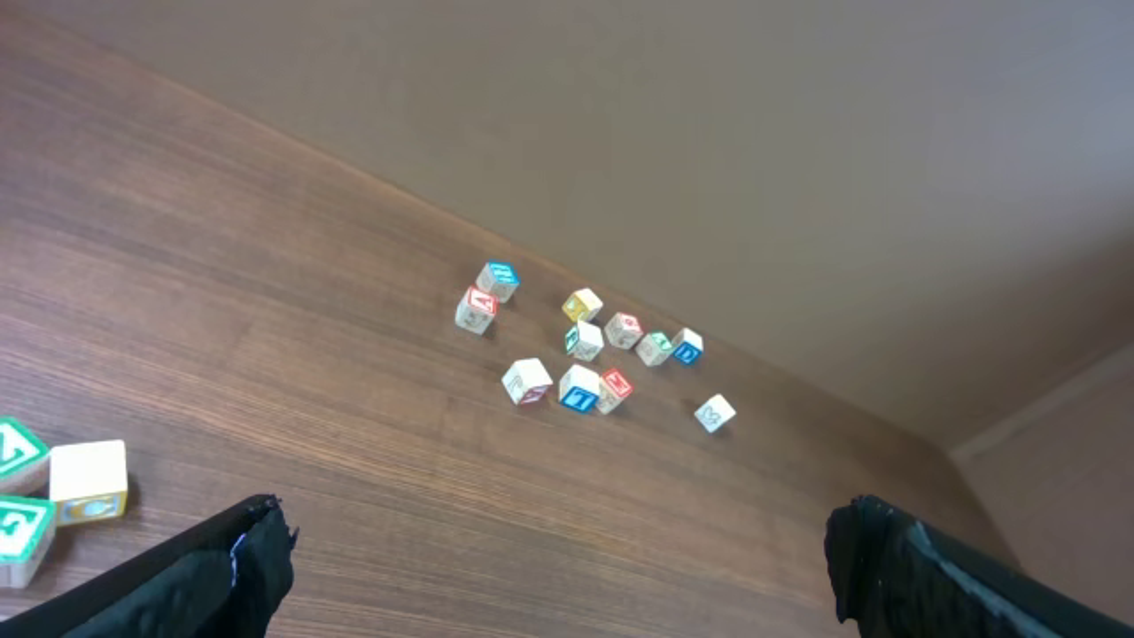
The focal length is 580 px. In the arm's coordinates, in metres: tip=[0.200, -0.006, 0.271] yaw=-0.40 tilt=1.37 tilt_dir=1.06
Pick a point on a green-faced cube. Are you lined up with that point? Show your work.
Green-faced cube: pixel (32, 539)
Going straight down, the gripper lands: below the image
Gap right in the image ~ -0.128 m
Gap up in the image ~ 0.083 m
Image right, in the arm's axes = (cos(yaw), sin(yaw)) = (cos(-0.40), sin(-0.40)) = (0.921, -0.389)
Image up, in the arm's axes = (-sin(yaw), cos(yaw)) = (0.389, 0.921)
Move = gap right * image right + gap up * image up = -0.128 * (0.921, -0.389) + 0.083 * (0.389, 0.921) = (-0.086, 0.126) m
New position = tip + move = (0.200, -0.006) + (-0.086, 0.126) = (0.114, 0.120) m
Distance to move = sqrt((-0.086)**2 + 0.126**2) = 0.153 m
Lined up (within 0.02 m)? 0.153 >= 0.02, so no
